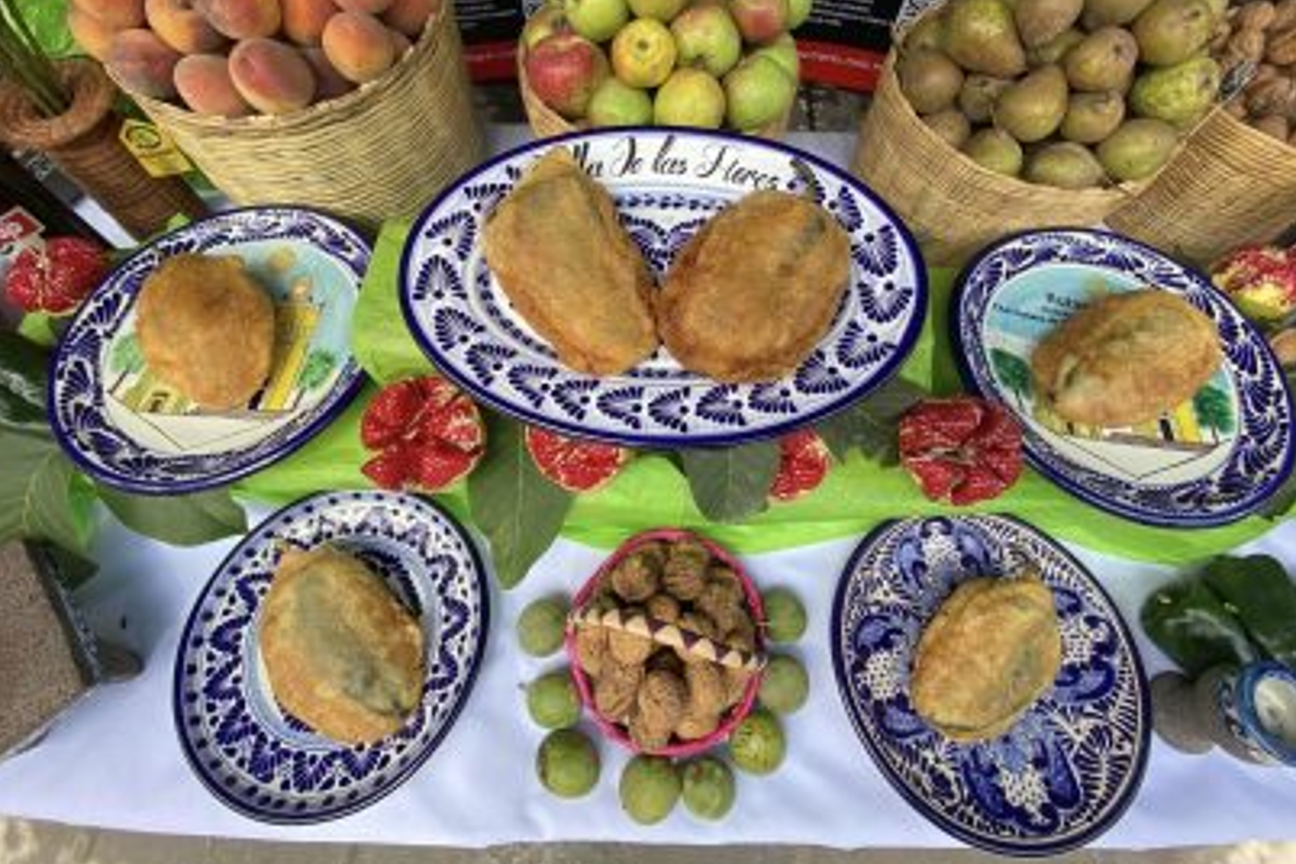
the fried pastry on plate at x=572, y=269 end-to-end length ... 15.9 centimeters
the fried pastry on plate at x=572, y=269 breadth ... 9.8 centimeters
far object the fried pastry on plate at x=572, y=269 vs the wicker basket at x=349, y=133 ... The wicker basket
Euclidean distance the wicker basket at x=349, y=133 to the basket of green apples at x=668, y=30 ... 29.8 centimeters
the basket of green apples at x=668, y=30 distance to camera ... 88.4 centimeters
